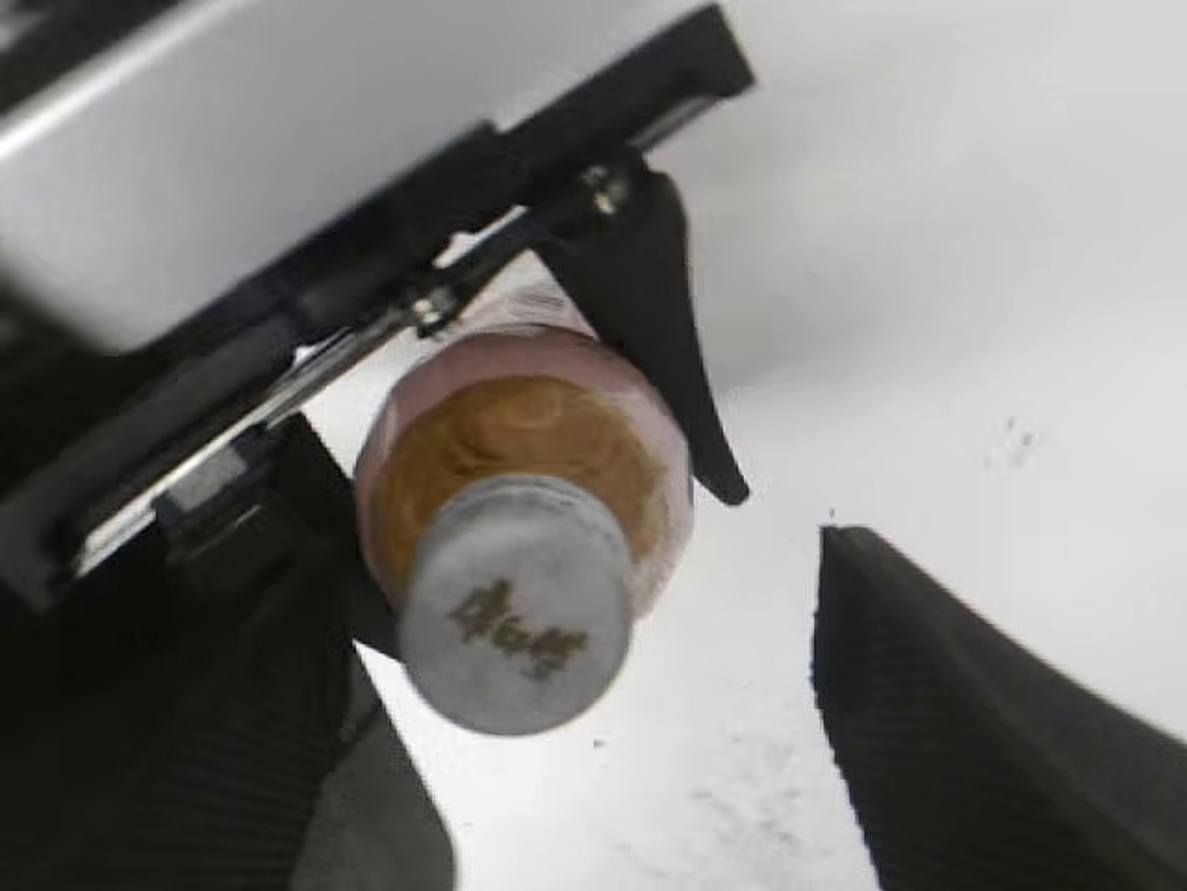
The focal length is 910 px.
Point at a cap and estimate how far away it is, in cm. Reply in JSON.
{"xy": [516, 617], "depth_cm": 11.0}
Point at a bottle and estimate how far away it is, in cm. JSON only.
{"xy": [525, 481], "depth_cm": 12.1}
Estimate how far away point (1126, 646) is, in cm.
35.1
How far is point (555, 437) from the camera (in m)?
0.14
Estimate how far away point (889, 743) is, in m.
0.10
